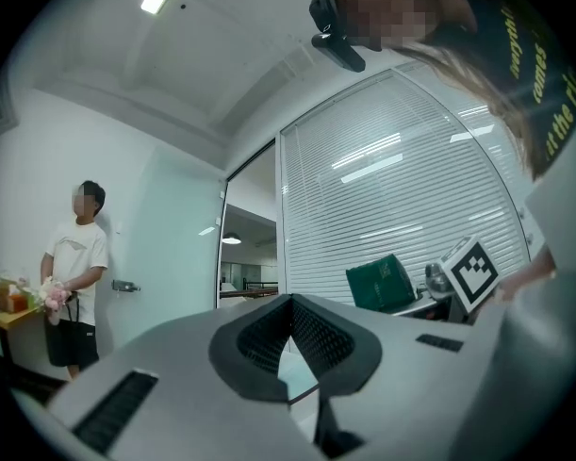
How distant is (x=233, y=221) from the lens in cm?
324.3

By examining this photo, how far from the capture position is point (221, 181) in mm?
1586

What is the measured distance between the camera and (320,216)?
2.339 ft

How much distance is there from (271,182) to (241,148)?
3.424ft

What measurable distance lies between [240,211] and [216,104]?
5.336ft

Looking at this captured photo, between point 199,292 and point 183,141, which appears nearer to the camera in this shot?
point 199,292

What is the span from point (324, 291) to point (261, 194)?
2051 millimetres

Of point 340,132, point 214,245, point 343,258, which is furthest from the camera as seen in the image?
point 214,245

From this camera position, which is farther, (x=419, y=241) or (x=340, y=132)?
(x=340, y=132)

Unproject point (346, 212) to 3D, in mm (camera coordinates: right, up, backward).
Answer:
(272, 83, -628)

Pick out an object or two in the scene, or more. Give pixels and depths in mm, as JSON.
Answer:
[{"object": "open doorway", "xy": [248, 256], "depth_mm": 4130}, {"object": "pale door", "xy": [168, 261], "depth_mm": 1004}]

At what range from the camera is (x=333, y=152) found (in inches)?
29.35

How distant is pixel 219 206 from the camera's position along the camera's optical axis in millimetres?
1508

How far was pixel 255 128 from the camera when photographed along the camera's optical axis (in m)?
1.458

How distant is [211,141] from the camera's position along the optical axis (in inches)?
69.63

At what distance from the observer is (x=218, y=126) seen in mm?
1786

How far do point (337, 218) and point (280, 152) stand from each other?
73.8cm

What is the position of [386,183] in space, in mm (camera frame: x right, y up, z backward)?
(431, 207, -532)
